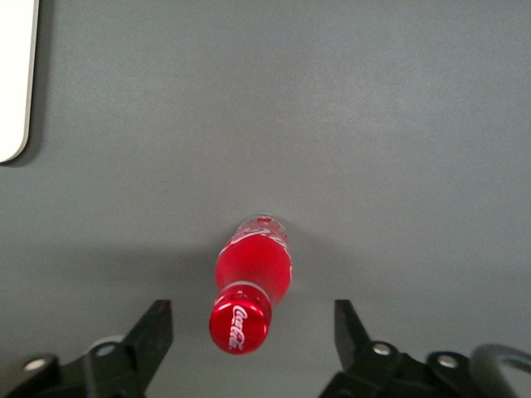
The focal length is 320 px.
In the plane at right angles to the fingers, the tool must move to align with the bottle by 0.1cm to the right and 1.4cm up.
For the fingertips to be even with the bottle, the arm must advance 2.5cm.
